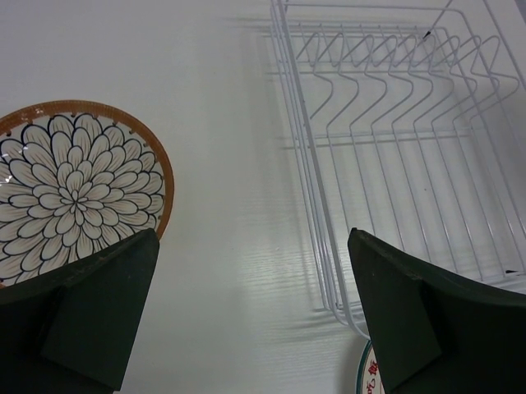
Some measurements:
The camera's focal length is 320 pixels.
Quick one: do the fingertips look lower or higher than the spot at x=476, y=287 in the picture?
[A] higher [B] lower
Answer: [A] higher
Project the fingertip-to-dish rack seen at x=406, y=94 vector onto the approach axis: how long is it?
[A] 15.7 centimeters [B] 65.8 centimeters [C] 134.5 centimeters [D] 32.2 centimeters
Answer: [D] 32.2 centimeters
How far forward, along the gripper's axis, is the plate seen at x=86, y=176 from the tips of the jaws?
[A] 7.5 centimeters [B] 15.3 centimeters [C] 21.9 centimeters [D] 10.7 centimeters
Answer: [B] 15.3 centimeters
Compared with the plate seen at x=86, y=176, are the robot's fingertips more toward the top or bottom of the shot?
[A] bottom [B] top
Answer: [A] bottom
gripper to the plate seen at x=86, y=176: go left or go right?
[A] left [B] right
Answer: [A] left
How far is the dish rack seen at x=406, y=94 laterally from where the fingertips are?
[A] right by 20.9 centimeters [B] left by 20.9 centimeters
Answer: [A] right by 20.9 centimeters
